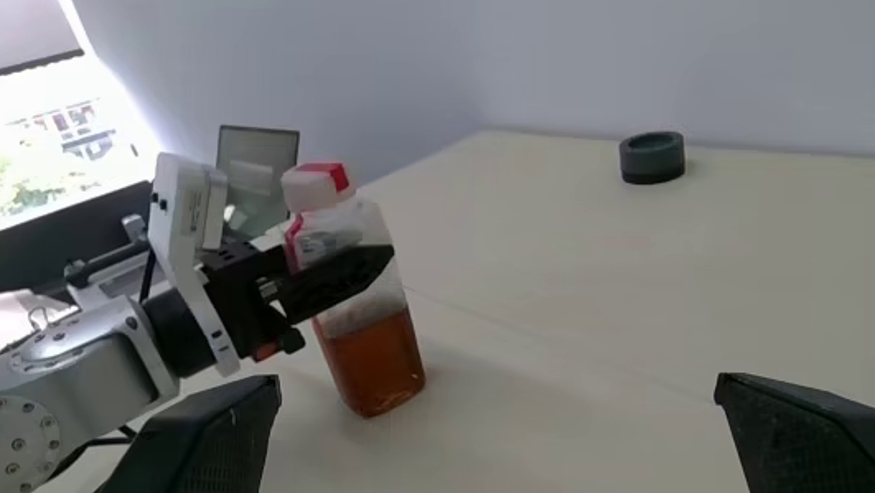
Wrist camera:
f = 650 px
Operator: Based on the photo, is the red-and-white cap seen at <315, 187> too wide to grip with fingers that open to 7.8 centimetres? Return a boolean.
Robot: False
Operator: On the screen, which way vertically is the red-and-white cap seen at <315, 187> from the bottle seen at <366, 333>? Up or down?
Robot: Up
